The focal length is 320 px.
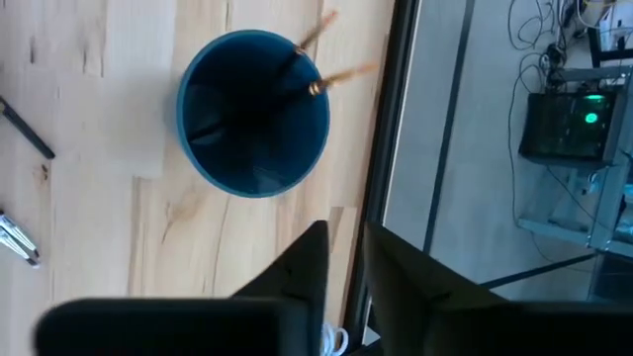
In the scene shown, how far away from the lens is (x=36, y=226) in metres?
0.220

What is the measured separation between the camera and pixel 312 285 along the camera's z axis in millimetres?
64

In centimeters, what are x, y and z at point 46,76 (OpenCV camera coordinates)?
(-17.7, -6.7, 20.9)

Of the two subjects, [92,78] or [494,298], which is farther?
[92,78]

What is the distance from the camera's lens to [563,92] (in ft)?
7.341

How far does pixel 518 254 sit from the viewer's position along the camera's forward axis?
2730mm

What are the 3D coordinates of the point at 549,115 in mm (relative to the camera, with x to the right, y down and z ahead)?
(1649, -454, 2256)

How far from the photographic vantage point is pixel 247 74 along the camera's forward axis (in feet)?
0.684

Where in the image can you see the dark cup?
(254, 114)

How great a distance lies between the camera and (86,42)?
0.217 m

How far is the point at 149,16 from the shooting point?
0.235 meters

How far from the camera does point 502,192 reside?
236.8 centimetres

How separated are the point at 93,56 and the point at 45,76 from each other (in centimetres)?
3.2

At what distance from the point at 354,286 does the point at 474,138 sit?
75.89 inches

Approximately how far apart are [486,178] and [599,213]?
95.3 centimetres

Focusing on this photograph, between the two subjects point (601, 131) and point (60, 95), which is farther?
point (601, 131)

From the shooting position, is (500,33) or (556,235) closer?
(500,33)
